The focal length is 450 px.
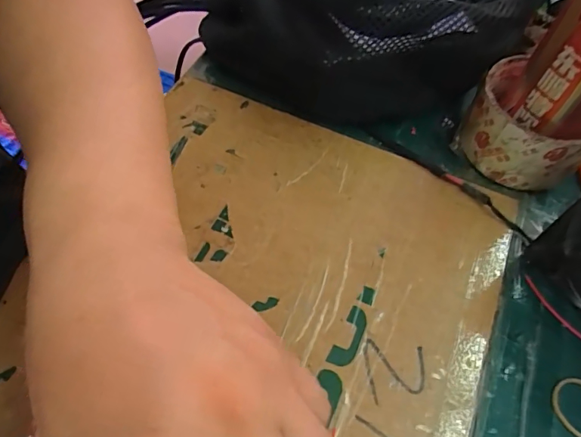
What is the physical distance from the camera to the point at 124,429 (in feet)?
0.415

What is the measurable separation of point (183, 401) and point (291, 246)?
15.0cm

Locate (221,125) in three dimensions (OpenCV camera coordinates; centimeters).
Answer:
(-4.9, -6.6, 32.3)

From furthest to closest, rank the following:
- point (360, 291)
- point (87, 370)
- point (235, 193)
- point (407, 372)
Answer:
point (235, 193)
point (360, 291)
point (407, 372)
point (87, 370)

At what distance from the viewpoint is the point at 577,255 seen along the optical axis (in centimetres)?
25.7

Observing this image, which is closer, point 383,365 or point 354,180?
point 383,365

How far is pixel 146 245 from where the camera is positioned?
172 millimetres

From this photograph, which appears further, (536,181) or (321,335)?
(536,181)

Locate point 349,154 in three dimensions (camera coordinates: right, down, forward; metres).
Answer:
(0.042, -0.045, 0.316)

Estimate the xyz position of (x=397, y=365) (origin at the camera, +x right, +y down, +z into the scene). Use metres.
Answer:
(0.057, 0.079, 0.239)

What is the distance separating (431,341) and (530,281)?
0.082 m

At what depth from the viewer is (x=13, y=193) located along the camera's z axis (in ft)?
0.998

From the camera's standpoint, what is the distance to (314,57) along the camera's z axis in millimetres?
296

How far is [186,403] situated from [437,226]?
20.5cm

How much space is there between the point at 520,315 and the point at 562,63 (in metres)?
0.144

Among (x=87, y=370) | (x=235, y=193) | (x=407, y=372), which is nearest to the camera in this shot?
(x=87, y=370)

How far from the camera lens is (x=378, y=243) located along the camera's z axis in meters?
0.279

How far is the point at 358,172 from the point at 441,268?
0.085m

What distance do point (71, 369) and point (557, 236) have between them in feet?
0.839

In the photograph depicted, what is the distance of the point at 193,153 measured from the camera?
0.307 m

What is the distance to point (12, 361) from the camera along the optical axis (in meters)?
0.232

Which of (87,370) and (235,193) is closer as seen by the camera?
(87,370)

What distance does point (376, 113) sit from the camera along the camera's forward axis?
0.330 meters
